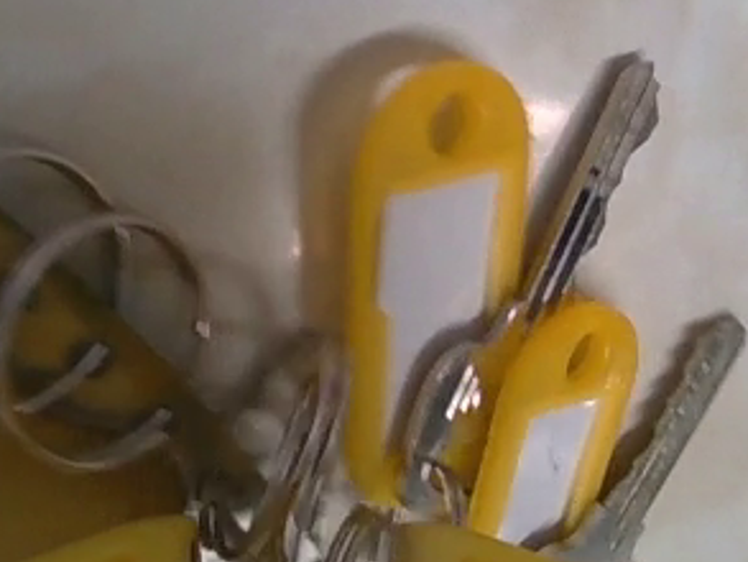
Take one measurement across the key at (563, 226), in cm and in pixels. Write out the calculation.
True span ~ 5.0 cm
Opposite edges: (406, 469), (658, 81)
Span in pixels = sqrt((658 - 406)**2 + (469 - 81)**2) = 463 px
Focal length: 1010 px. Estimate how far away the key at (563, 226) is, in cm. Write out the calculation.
Depth = focal length * true span / span in pixels = 1010 * 5.0 / 463 = 10.9 cm
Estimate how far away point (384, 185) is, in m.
0.10
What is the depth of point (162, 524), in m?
0.09
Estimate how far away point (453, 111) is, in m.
0.10
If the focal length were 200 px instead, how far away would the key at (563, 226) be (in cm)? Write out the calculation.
Depth = focal length * true span / span in pixels = 200 * 5.0 / 463 = 2.2 cm
